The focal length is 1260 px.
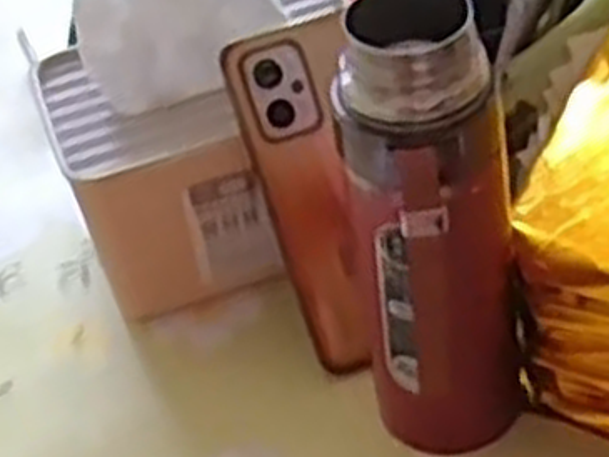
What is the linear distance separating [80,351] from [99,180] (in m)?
0.10

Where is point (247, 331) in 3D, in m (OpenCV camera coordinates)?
(-0.029, 0.053, 0.654)

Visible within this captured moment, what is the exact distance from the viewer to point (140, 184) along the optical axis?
0.61 metres

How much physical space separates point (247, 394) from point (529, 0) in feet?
0.80

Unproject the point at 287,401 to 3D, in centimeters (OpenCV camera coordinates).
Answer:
(-0.8, 8.5, 62.0)

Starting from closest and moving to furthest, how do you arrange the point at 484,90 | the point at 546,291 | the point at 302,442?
the point at 484,90
the point at 546,291
the point at 302,442

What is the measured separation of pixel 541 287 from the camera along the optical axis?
0.52 meters

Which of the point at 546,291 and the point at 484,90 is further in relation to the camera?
the point at 546,291

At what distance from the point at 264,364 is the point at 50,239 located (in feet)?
0.53

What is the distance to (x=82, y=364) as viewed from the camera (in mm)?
654

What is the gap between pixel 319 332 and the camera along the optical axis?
0.62 m

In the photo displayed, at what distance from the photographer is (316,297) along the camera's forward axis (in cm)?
61.2

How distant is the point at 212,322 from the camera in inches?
26.10

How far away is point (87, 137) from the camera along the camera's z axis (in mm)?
631

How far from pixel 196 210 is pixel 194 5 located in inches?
3.85

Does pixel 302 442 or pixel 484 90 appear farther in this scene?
pixel 302 442

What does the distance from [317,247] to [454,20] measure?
0.587 feet

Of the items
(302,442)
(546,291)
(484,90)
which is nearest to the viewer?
(484,90)

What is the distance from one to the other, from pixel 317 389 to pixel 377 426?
3.9 cm

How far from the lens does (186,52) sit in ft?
2.06

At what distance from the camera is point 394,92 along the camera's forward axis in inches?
17.81

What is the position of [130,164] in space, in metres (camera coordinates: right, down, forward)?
(-0.081, -0.030, 0.608)
